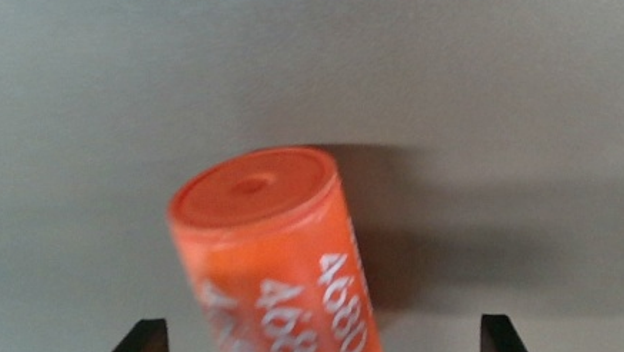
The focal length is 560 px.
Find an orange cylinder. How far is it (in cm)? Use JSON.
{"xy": [260, 223], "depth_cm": 13.0}
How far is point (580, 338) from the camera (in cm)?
16.9
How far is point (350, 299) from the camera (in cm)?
14.5
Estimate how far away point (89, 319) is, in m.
0.214
